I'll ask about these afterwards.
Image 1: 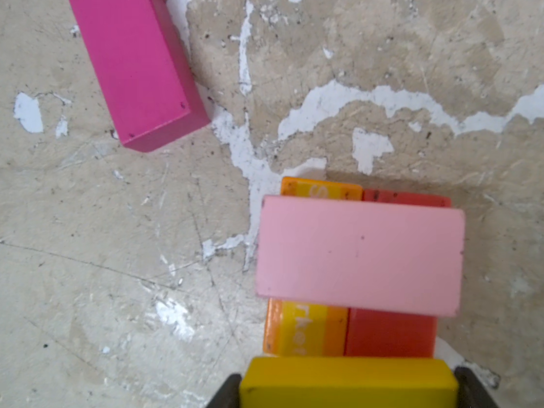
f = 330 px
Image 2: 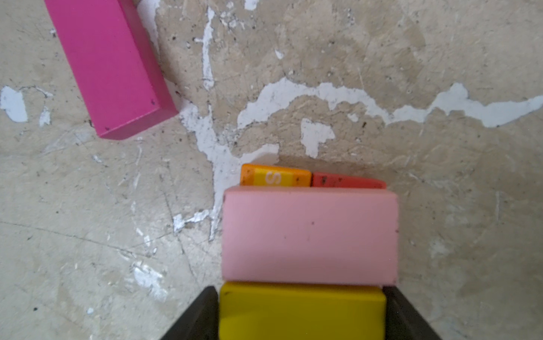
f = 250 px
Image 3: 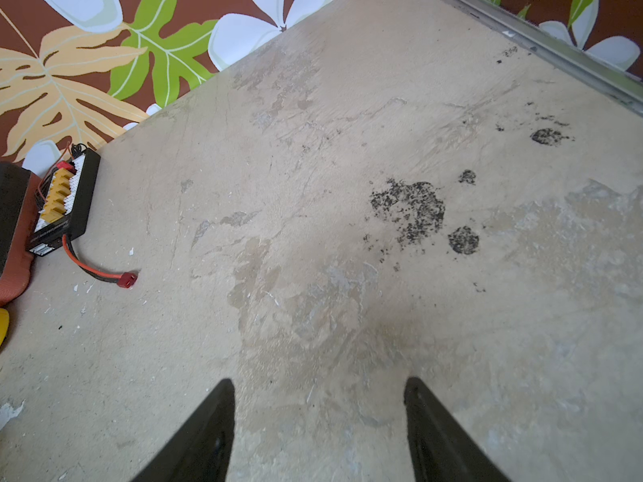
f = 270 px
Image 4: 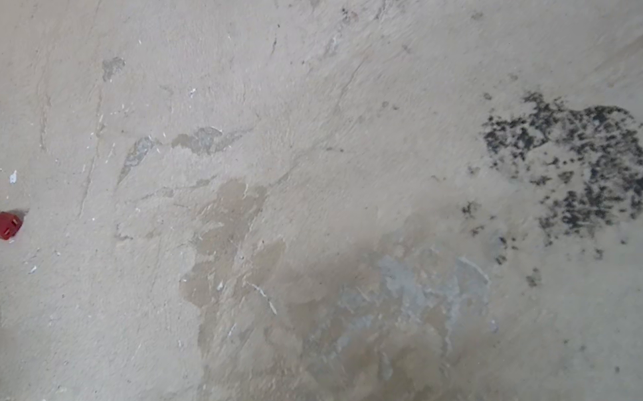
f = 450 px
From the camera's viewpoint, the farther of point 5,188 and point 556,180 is point 5,188.
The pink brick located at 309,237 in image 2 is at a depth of 0.09 m.
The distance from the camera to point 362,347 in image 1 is 0.11 m.
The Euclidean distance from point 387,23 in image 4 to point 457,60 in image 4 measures 0.04 m.
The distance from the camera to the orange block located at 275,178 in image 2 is 0.10 m.
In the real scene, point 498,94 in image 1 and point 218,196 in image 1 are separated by 0.11 m, point to point.
